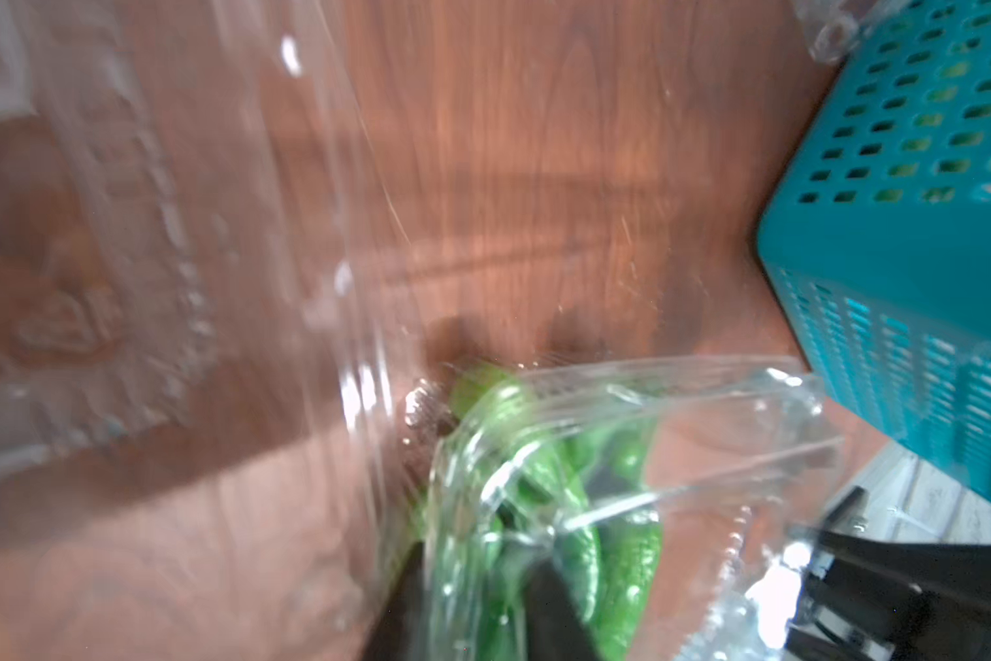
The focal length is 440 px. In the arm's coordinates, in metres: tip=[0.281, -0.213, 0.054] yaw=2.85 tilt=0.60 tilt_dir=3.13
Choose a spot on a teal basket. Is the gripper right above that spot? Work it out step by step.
Teal basket: pixel (949, 239)
Where the gripper would land: (408, 446)
Offset right in the image ≈ 0.166 m
Offset up in the image ≈ 0.049 m
Image right, in the arm's axes = (cos(yaw), sin(yaw)) = (cos(2.85), sin(2.85)) = (-0.958, 0.287)
Image up, in the arm's axes = (-sin(yaw), cos(yaw)) = (-0.287, -0.958)
Move = offset right * image right + offset up * image up = 0.166 * (-0.958, 0.287) + 0.049 * (-0.287, -0.958) = (-0.173, 0.001) m
New position = tip + move = (0.281, -0.213) + (-0.173, 0.001) = (0.108, -0.212) m
Length of the move = sqrt((-0.173)^2 + 0.001^2) = 0.173 m
Lined up (within 0.02 m)? 0.173 >= 0.02, so no
